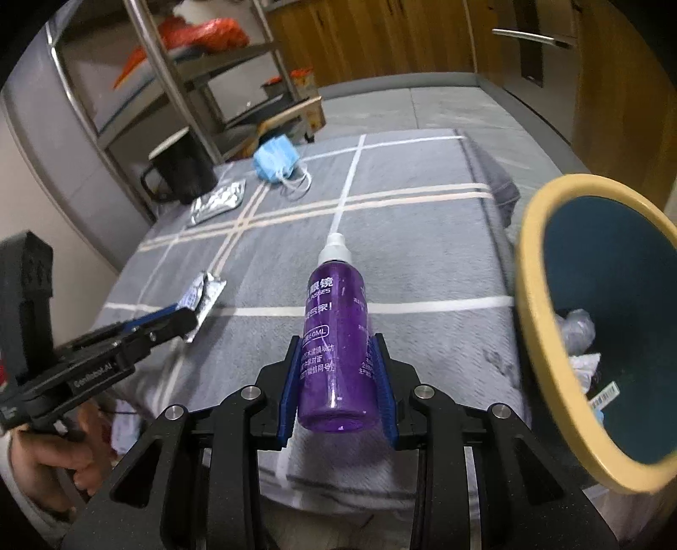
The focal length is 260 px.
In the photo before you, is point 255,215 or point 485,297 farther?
point 255,215

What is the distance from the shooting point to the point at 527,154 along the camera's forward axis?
0.596 metres

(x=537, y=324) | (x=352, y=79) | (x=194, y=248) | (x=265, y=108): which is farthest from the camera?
(x=352, y=79)

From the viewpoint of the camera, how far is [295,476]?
115 millimetres

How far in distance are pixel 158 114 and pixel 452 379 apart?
3.357 feet

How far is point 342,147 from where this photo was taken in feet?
1.101

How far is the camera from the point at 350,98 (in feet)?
4.247

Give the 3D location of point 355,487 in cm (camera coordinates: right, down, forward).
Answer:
(0.8, 10.9, 10.5)

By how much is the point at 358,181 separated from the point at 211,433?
26.4 centimetres

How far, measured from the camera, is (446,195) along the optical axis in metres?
0.217

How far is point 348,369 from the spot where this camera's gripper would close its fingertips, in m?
0.039

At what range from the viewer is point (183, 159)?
12.43 inches

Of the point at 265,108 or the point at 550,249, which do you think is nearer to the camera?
the point at 550,249

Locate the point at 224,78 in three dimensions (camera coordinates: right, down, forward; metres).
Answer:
(-0.521, -0.911, 0.829)

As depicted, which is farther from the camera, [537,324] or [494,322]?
[494,322]

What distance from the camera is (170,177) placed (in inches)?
12.89

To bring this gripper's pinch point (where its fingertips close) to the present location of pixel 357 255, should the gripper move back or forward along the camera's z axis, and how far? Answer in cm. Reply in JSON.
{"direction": "forward", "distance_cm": 7.4}

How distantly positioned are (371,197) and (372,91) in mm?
1535

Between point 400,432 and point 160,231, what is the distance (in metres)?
0.445

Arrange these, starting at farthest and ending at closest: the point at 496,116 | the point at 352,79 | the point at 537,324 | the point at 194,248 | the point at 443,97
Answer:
1. the point at 352,79
2. the point at 443,97
3. the point at 496,116
4. the point at 194,248
5. the point at 537,324

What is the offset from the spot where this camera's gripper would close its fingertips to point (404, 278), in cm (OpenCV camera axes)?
(4.4, -3.8, 4.8)

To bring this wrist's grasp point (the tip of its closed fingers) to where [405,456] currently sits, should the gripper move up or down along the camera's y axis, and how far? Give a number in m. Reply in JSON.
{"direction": "down", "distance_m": 0.055}

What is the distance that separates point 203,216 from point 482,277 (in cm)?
34.2

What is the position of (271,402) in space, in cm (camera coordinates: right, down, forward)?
(-2.2, 4.0, 7.6)

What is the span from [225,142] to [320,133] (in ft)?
1.851

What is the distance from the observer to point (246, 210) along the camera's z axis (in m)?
0.303

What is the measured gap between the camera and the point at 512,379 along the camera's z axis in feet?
0.374
